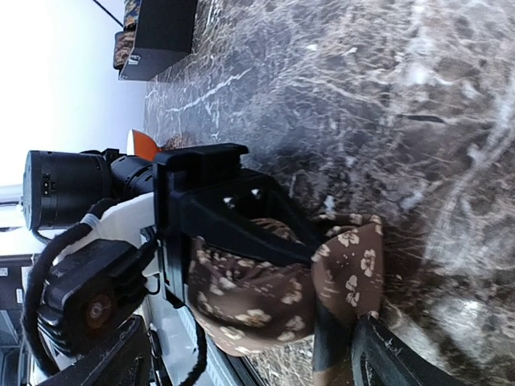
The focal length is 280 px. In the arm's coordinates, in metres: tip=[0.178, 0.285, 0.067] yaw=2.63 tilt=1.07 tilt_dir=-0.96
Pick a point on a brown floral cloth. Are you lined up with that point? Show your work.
Brown floral cloth: at (254, 305)
Going straight down, the gripper lands at: (250, 333)
Error right in the picture ≈ 0.003 m
Error up in the picture ≈ 0.013 m
Picture right, in the arm's axes = (cos(yaw), sin(yaw)) = (cos(2.63), sin(2.63)) = (-0.872, 0.490)
Picture up, in the arm's axes = (-sin(yaw), cos(yaw)) = (-0.490, -0.872)
Move = error right * picture right + error up * picture up = 0.003 * (-0.872, 0.490) + 0.013 * (-0.490, -0.872) = (-0.009, -0.010) m
Target = tip + move = (0.178, 0.285) + (-0.009, -0.010) = (0.169, 0.275) m
Length of the move = sqrt((-0.009)^2 + (-0.010)^2) = 0.013 m
Lined up (within 0.02 m)? 0.013 < 0.02, so yes
